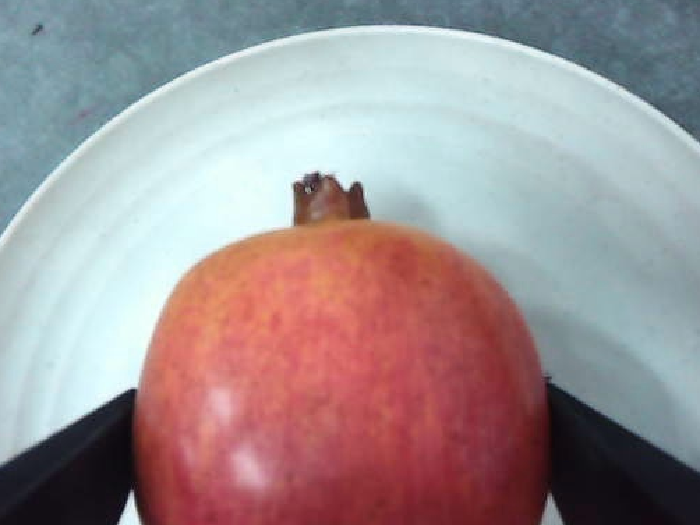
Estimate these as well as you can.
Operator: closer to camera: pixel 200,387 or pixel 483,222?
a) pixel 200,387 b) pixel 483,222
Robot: a
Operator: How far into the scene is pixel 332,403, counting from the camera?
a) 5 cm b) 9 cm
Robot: b
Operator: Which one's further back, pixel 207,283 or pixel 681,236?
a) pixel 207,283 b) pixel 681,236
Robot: b
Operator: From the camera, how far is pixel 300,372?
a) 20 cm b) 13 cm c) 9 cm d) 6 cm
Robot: c
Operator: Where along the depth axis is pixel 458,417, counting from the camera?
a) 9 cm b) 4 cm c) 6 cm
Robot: a
